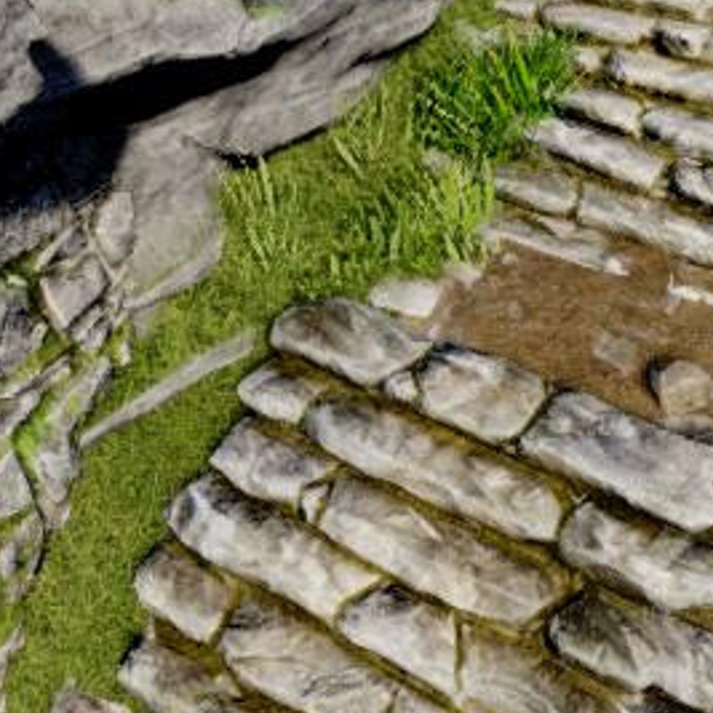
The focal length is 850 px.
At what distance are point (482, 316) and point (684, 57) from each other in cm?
245

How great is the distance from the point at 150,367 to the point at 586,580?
2.80m

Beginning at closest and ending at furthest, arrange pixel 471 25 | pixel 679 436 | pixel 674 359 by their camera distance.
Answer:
1. pixel 679 436
2. pixel 674 359
3. pixel 471 25

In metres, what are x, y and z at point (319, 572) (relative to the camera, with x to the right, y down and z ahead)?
(-0.16, 1.04, 4.57)

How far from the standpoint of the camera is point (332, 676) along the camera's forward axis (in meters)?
4.38

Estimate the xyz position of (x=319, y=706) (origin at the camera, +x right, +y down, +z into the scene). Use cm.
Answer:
(-14, 156, 429)

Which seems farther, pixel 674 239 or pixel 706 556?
pixel 674 239

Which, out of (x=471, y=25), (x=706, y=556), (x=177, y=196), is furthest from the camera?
(x=471, y=25)

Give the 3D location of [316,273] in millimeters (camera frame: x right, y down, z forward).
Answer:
(-233, -559, 5524)

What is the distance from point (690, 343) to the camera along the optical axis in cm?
465

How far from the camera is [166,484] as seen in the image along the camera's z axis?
5.19 meters

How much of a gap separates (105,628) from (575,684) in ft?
8.19

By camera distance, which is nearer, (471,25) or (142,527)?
(142,527)

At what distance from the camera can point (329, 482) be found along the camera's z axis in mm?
4801

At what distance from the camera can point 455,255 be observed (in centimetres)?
521

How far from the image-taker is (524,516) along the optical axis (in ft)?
13.8

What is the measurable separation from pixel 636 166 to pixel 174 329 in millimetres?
3087

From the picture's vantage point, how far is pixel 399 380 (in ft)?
15.4

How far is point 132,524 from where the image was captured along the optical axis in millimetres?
5139

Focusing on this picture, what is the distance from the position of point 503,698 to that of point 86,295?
3.06 metres

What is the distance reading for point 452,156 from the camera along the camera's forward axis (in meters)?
5.76

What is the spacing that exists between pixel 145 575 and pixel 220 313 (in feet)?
5.14
